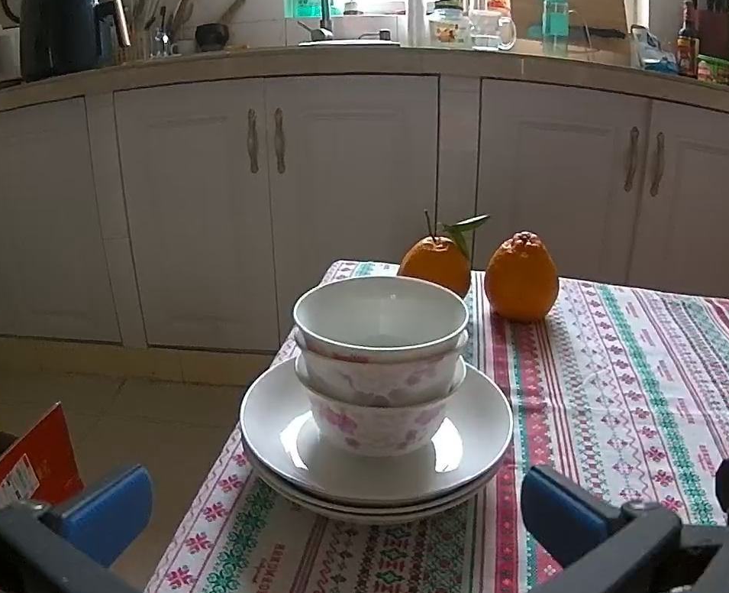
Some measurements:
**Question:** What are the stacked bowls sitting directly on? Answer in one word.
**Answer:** Plates

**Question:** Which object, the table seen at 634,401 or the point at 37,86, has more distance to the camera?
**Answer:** The point at 37,86

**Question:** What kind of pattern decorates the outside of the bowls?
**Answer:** Pink floral pattern

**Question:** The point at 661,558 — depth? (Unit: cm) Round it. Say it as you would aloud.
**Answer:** Eight centimetres

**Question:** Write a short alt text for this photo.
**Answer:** A robot gripper faces a stack of bowls and plates on a table in a kitchen, with two orange fruits behind them.

